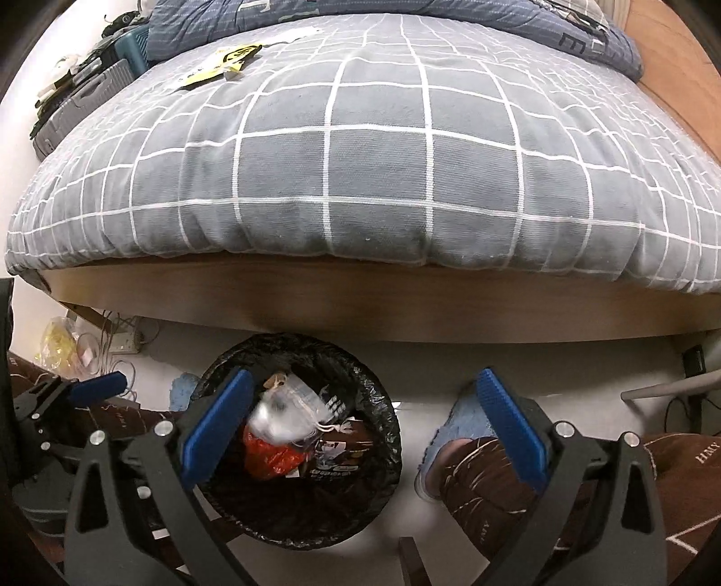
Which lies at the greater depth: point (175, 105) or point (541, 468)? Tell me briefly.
Point (175, 105) is more distant.

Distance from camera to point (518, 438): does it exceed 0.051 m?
yes

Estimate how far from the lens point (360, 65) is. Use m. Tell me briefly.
The depth is 0.121 m.

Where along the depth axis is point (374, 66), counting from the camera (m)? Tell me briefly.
The depth is 0.121 m.

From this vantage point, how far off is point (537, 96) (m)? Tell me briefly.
Point (537, 96) sits about 0.117 m away.

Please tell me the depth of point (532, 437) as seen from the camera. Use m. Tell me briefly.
Somewhere near 0.064 m.

